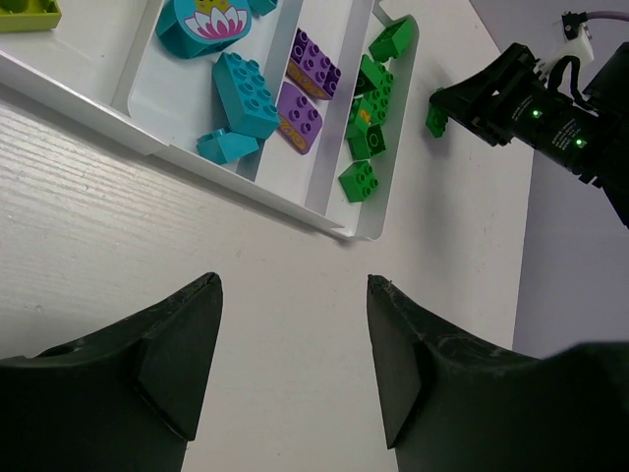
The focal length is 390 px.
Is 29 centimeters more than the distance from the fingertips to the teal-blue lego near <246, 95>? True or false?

True

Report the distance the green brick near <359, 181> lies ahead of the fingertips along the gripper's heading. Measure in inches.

8.3 inches

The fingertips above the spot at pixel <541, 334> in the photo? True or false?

True

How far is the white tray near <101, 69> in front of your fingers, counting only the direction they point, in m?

0.160 meters

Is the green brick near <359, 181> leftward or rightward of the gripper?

Right

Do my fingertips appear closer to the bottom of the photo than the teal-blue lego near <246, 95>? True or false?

True

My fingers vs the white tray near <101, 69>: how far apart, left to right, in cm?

Left 12.9 centimeters

